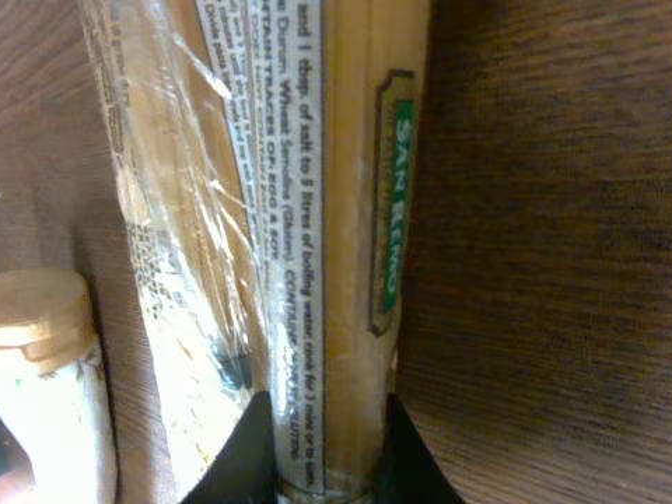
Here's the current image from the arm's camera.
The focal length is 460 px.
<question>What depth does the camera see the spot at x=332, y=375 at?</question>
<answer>It's about 6.5cm away.</answer>
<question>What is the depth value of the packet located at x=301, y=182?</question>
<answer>Close to 5.7cm.</answer>
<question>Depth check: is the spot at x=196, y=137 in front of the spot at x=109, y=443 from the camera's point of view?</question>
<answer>Yep</answer>
